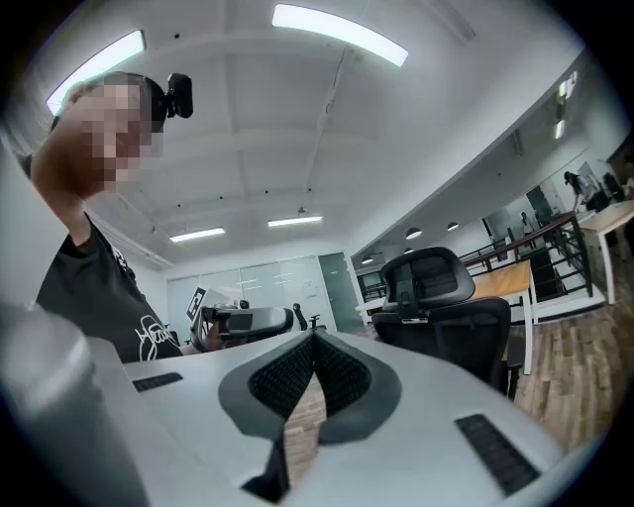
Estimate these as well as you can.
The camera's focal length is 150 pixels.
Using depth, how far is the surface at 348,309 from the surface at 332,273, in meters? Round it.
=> 1.3 m
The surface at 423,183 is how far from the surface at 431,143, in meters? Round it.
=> 0.8 m
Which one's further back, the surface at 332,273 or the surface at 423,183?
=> the surface at 332,273
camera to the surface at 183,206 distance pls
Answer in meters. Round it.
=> 3.0 m
